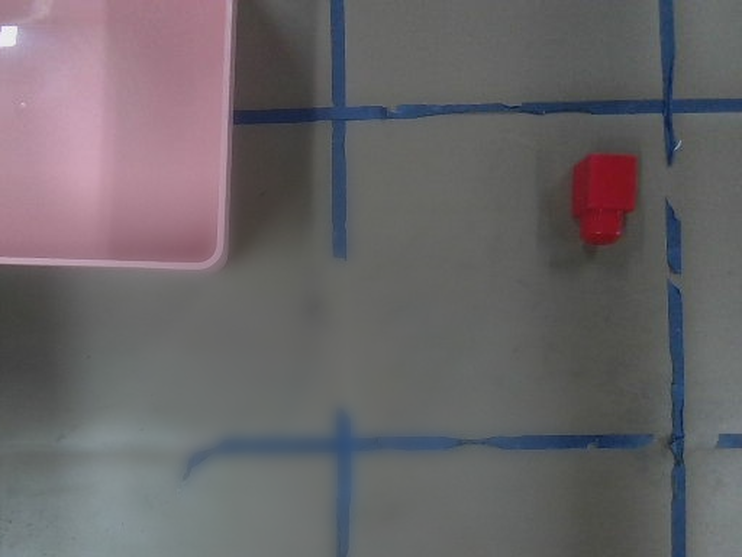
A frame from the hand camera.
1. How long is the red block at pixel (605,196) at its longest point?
It comes to about 6.0 cm.
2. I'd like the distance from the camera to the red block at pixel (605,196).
It's about 45.0 cm away.
